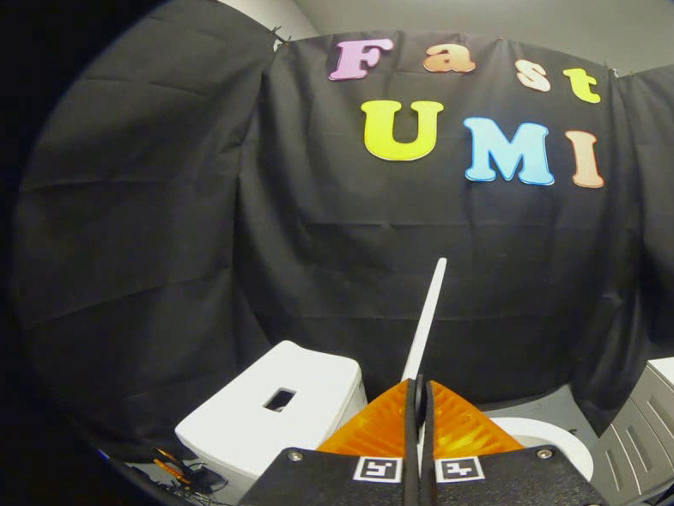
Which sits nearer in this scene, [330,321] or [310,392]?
[310,392]

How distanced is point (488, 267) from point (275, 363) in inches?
32.87

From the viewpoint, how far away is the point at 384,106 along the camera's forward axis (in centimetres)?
104.4

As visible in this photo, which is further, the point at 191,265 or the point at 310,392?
the point at 191,265

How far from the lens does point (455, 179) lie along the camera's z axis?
0.961 meters

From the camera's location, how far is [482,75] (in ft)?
2.991

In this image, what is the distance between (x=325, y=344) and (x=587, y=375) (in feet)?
4.175

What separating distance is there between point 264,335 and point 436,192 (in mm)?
1039

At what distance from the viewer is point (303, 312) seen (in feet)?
3.773

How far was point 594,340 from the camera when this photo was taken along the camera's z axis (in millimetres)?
819

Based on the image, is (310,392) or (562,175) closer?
(310,392)

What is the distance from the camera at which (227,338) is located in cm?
102.6

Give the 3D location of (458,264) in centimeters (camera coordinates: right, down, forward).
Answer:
(44.1, 4.6, 96.4)

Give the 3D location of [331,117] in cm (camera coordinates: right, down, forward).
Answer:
(-6.5, -65.5, 108.2)

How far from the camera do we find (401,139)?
1026 millimetres

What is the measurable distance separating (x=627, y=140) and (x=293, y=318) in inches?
71.53

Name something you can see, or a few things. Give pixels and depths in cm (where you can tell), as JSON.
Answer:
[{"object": "lid", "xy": [426, 319]}, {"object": "tank", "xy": [271, 417], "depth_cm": 32.5}, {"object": "bowl", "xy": [553, 436], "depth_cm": 29.3}]

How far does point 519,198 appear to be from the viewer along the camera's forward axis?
0.880 m
